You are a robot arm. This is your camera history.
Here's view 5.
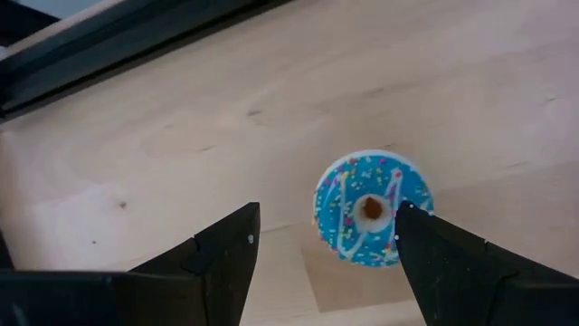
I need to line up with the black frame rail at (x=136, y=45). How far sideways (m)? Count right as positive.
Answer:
-0.082
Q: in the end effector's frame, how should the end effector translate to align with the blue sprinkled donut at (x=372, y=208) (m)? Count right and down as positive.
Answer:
+0.021, -0.001
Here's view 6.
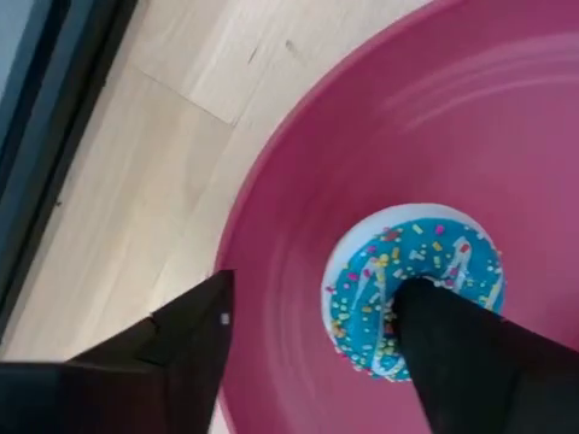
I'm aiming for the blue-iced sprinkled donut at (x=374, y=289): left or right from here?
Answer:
right
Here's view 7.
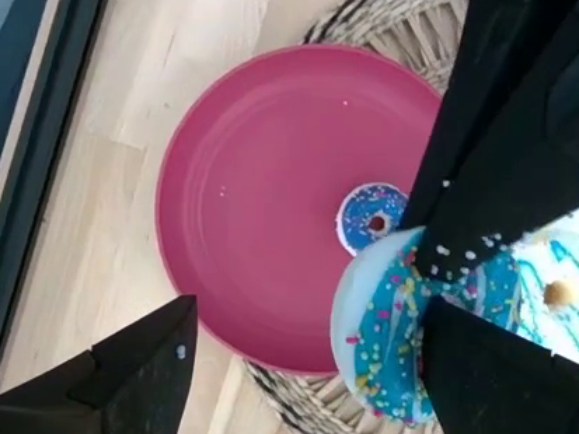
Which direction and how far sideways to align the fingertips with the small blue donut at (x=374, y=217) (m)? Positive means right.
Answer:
+0.054
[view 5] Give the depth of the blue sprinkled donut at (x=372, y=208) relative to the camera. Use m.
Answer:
0.114
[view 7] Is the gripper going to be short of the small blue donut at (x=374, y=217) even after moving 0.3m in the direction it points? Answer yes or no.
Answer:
No
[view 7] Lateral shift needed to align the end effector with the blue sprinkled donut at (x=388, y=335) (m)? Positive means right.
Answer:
+0.017
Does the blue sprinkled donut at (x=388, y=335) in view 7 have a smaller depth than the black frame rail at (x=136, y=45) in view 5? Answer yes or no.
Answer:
Yes
